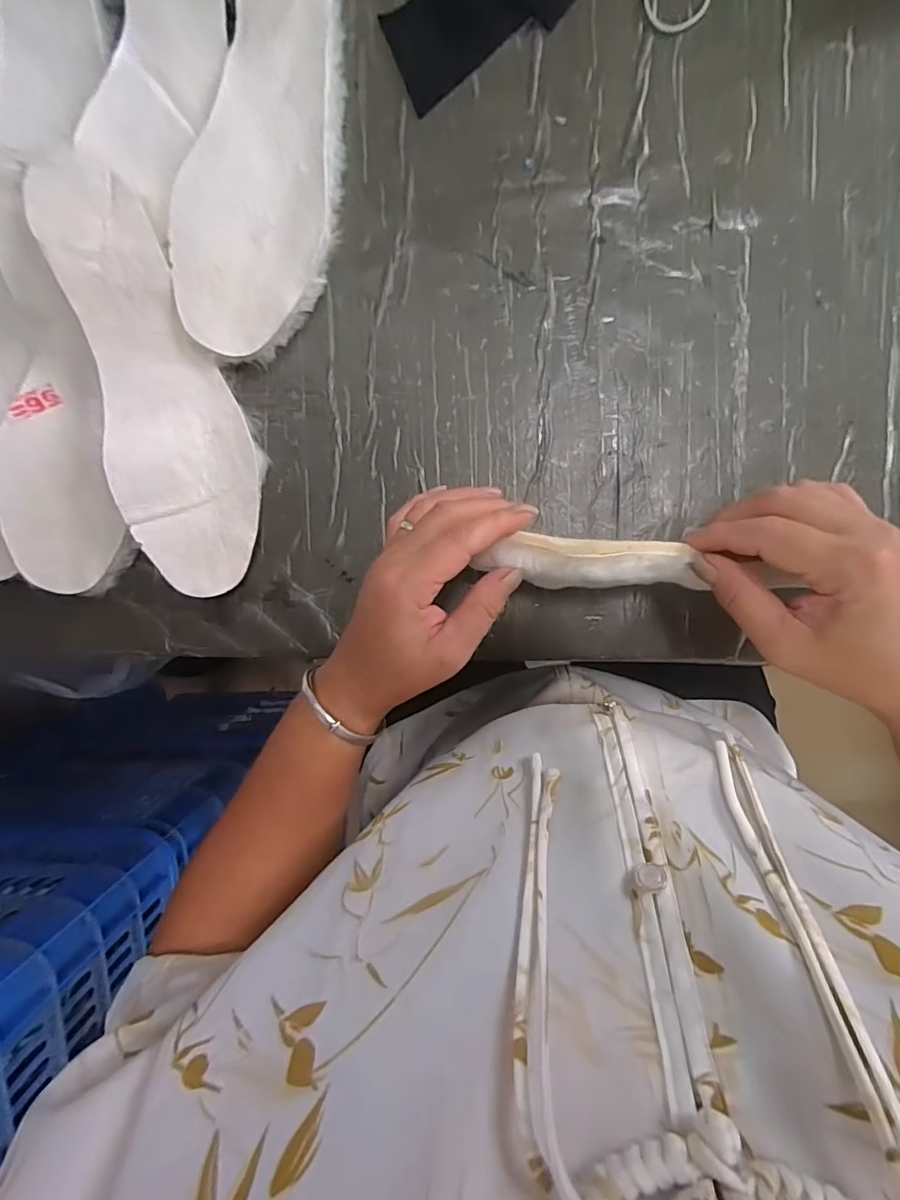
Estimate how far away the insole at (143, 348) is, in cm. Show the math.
Opposite edges: (45, 157), (233, 588)
Physical size ≈ 31.5 cm
Apparent size = √((233 − 45)² + (588 − 157)²) = 470 px
Focal length ≈ 510 px
Depth = focal length × physical size ÷ apparent size = 510 × 31.5 ÷ 470 = 34.2 cm
